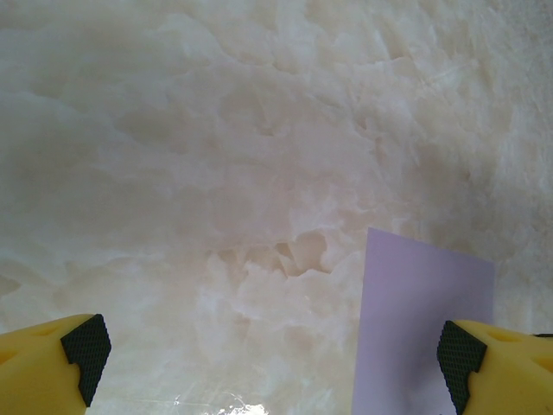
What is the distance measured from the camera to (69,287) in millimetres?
140

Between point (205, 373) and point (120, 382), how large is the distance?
0.040 metres

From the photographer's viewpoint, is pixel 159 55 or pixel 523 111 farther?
pixel 523 111

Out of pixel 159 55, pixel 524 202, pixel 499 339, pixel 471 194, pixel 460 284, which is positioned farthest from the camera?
pixel 524 202

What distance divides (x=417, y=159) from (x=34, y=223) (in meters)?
0.271

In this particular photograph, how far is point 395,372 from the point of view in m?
0.249

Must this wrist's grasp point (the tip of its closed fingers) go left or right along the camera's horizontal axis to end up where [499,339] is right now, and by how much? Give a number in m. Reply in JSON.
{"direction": "right", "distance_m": 0.052}

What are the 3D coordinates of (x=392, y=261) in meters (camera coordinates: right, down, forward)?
(0.092, 0.039, 0.257)

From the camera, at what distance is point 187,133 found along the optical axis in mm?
174

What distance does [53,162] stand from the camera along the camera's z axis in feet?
0.460

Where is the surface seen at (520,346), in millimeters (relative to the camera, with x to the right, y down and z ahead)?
(55, 30, 74)

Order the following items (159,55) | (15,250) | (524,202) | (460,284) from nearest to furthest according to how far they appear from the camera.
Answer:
1. (15,250)
2. (159,55)
3. (460,284)
4. (524,202)

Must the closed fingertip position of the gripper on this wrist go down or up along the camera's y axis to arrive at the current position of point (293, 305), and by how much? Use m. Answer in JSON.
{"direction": "down", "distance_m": 0.022}

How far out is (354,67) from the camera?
0.250m

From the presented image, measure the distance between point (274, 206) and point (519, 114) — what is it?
396 millimetres

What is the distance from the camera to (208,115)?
0.181 m

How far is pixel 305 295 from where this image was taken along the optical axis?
208 mm

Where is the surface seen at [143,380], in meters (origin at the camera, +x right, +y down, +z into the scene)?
(-0.058, 0.077, 0.153)

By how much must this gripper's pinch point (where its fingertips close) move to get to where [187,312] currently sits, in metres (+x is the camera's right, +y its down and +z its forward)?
(-0.042, 0.016, 0.073)

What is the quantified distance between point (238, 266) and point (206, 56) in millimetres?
115

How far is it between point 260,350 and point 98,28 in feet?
0.591

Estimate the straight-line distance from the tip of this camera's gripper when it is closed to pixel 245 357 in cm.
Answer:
10.0

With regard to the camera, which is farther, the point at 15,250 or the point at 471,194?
the point at 471,194

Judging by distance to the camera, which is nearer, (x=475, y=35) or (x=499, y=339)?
(x=499, y=339)

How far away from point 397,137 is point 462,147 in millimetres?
106

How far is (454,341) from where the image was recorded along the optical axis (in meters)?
0.088

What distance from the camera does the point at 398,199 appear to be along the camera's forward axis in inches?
10.52
